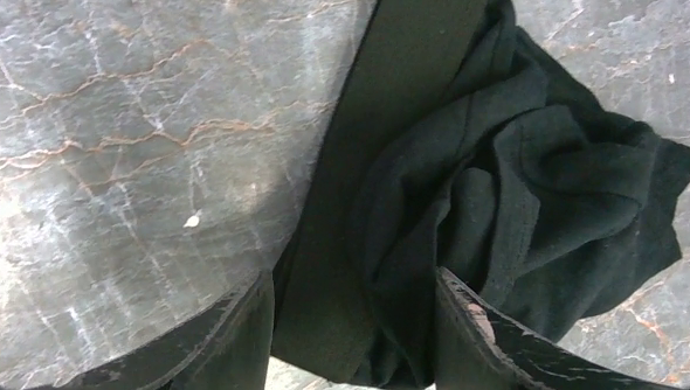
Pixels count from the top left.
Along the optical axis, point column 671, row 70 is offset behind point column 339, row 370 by nine centimetres.
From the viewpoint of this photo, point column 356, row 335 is nineteen centimetres away.
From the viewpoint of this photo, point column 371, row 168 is nineteen centimetres away.
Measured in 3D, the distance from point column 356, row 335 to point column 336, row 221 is four centimetres.
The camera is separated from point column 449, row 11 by twenty centimetres.
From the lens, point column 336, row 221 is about nineteen centimetres away.
